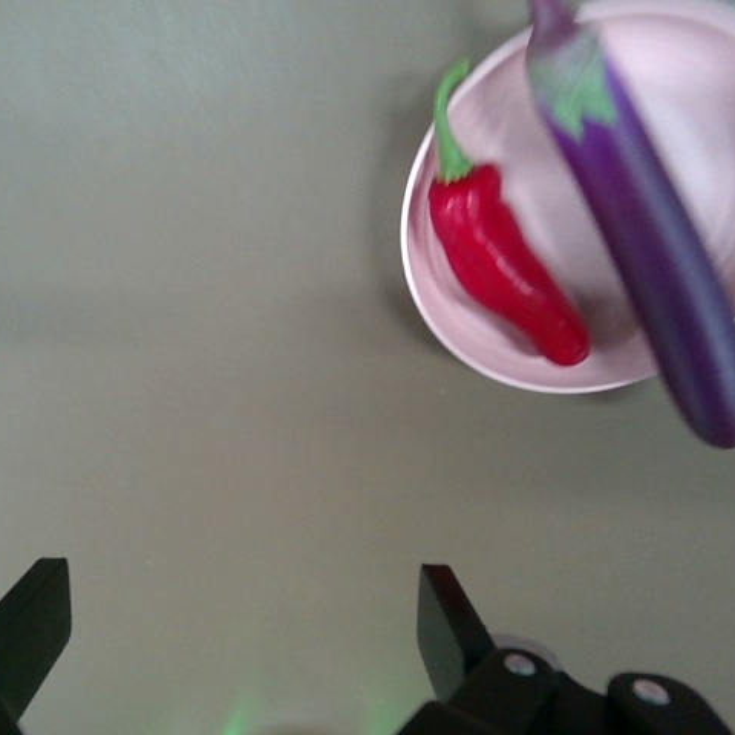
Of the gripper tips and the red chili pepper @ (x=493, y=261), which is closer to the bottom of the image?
The gripper tips.

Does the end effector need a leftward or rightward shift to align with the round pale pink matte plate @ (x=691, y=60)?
Right.

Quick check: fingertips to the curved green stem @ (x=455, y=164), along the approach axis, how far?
5.6 inches.

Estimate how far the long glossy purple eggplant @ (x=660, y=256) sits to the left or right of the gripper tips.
Right: 7.3 inches.

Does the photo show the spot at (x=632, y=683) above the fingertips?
No.

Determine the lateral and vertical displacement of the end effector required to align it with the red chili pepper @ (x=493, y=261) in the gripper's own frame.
Right: 4.7 inches; up: 4.2 inches.

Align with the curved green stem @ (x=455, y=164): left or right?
Right.

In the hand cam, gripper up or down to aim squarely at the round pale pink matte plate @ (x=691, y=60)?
Up.

